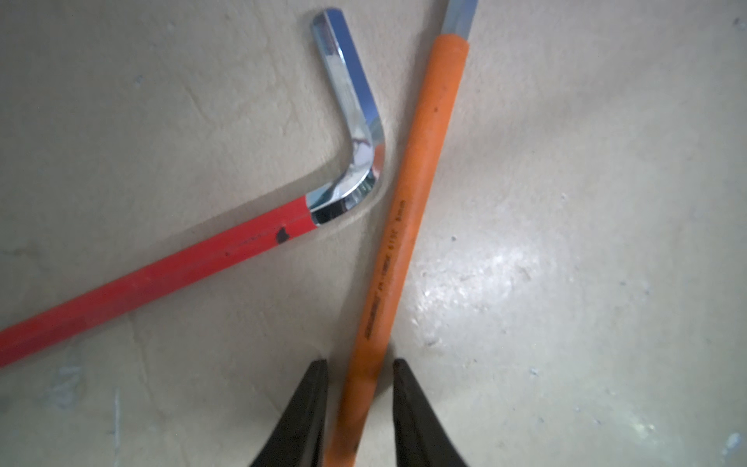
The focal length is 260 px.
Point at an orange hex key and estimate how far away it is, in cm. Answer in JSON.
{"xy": [447, 60], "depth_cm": 7.4}
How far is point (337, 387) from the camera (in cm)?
9.8
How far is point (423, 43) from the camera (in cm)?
8.1
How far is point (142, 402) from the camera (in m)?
0.096
